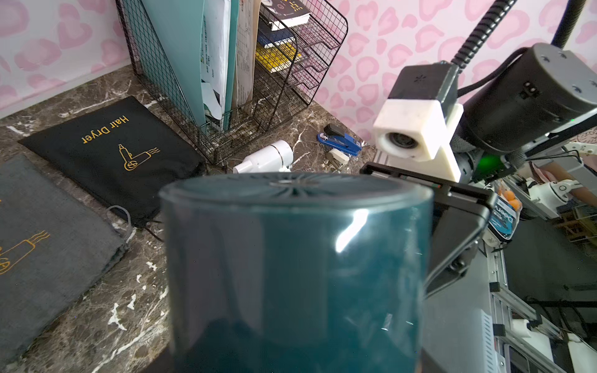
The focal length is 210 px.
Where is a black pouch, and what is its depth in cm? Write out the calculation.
Position in the image: (115, 148)
Endpoints: (86, 191), (147, 109)
Apparent size = sqrt((147 - 86)^2 + (191 - 109)^2) = 102 px
Physical size: about 20.6 cm
Distance from the camera = focal length * physical size / apparent size = 210 * 20.6 / 102 = 42.4 cm
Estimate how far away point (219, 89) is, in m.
0.42
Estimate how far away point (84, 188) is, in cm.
37.4
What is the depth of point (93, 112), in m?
0.43
